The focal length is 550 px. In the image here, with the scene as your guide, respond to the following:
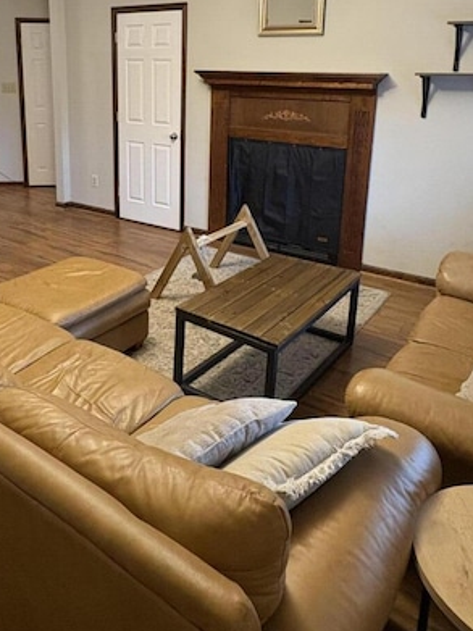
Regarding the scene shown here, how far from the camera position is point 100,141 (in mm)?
5181

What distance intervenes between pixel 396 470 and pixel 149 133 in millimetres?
4092

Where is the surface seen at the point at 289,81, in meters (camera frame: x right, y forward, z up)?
(0.40, 3.92, 1.79)

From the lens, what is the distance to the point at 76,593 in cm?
99

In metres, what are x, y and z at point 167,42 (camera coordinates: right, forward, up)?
(-0.61, 4.37, 2.40)

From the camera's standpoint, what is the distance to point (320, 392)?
9.29ft

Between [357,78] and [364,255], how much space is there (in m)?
1.33

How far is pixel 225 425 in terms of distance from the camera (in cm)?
132

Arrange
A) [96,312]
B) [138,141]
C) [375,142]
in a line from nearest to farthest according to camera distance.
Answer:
[96,312] → [375,142] → [138,141]

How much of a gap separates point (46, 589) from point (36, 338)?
1.23 meters

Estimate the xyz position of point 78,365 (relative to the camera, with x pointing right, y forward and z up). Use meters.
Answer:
(-0.57, 2.00, -0.16)

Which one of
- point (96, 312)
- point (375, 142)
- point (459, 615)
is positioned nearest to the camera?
point (459, 615)

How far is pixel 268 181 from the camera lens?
4357mm

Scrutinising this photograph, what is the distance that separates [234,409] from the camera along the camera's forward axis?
1.40m

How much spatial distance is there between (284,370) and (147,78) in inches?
122

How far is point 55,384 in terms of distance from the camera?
1.90m

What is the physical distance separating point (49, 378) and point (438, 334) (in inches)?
61.4

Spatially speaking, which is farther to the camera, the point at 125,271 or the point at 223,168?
the point at 223,168

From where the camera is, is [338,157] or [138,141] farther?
[138,141]

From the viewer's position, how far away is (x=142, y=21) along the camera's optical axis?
441 cm

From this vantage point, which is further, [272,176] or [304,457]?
[272,176]

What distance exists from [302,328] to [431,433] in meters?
0.87

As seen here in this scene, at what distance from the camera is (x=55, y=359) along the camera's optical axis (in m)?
2.03
